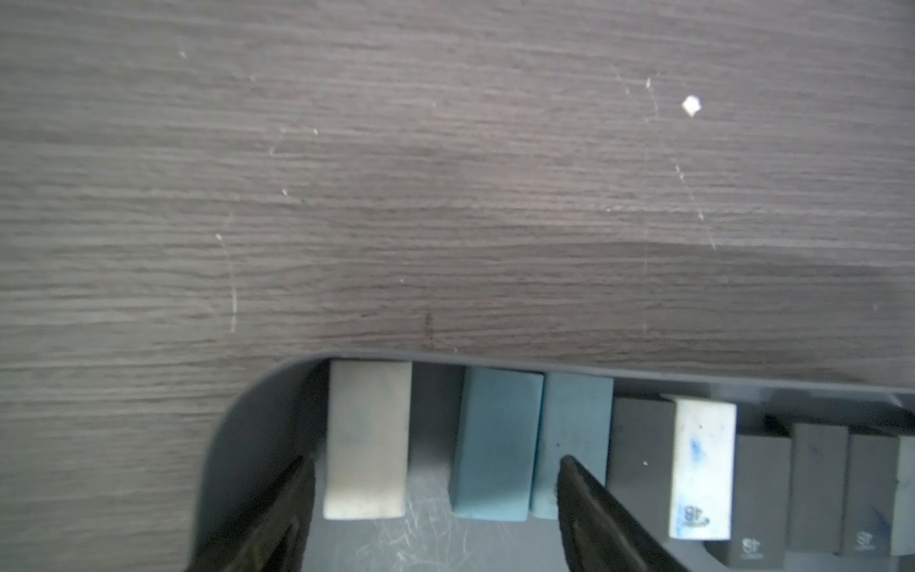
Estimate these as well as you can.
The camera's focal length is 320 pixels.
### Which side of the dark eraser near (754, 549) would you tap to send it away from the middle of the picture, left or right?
left

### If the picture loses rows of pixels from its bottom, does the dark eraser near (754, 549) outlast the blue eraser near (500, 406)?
no

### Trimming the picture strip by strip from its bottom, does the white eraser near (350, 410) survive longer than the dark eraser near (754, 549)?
yes

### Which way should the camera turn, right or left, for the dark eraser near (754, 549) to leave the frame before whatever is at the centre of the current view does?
left

